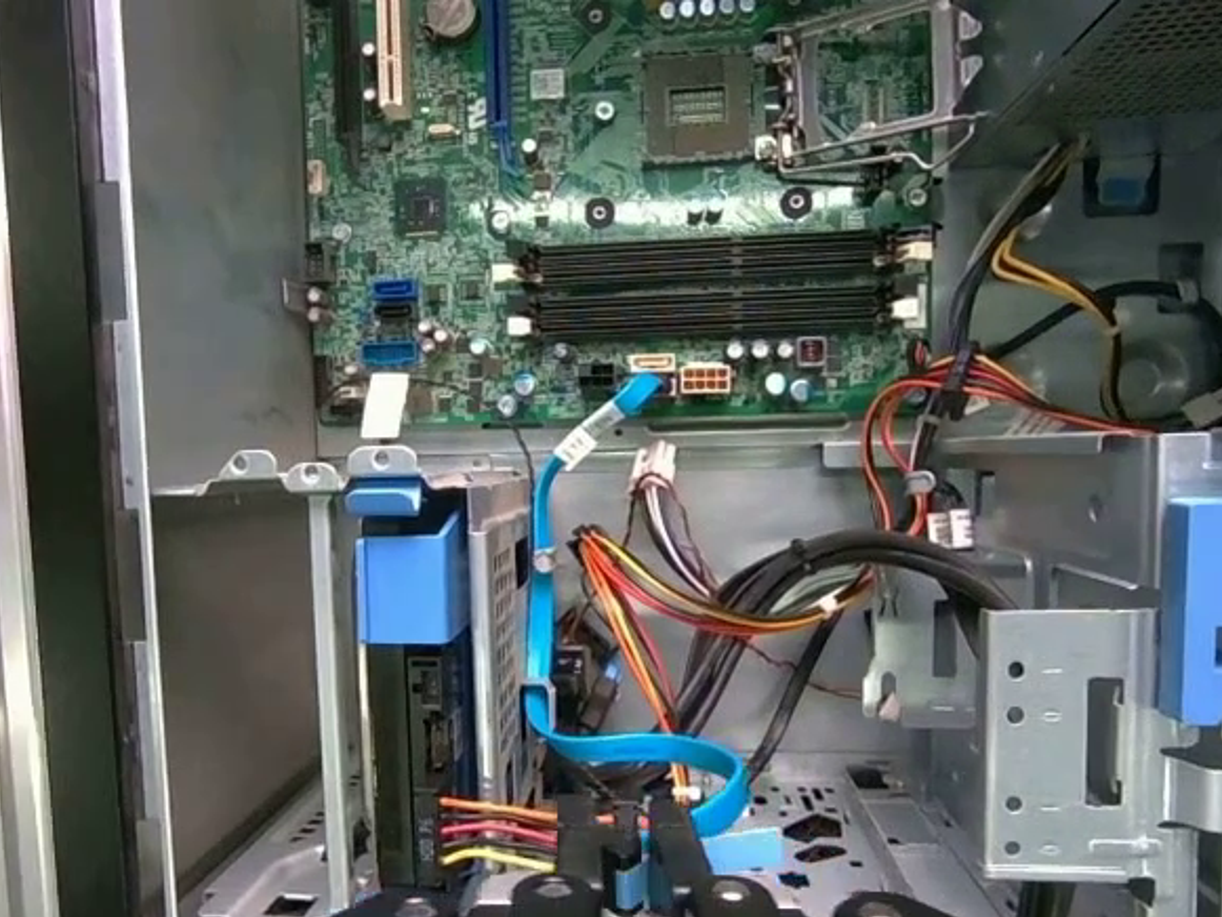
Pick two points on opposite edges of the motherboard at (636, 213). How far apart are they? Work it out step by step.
True size: about 24.5 cm
Edges: (308, 213), (932, 213)
Size in pixels = 932 - 308 = 624 px
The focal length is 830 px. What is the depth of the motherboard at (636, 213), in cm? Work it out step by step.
Distance from the camera = focal length * true size / size in pixels = 830 * 24.5 / 624 = 32.6 cm
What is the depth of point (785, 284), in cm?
31.5
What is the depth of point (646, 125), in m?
0.320
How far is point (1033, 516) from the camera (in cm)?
23.2
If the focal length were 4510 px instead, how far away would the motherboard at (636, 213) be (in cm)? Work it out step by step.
Distance from the camera = focal length * true size / size in pixels = 4510 * 24.5 / 624 = 177.1 cm
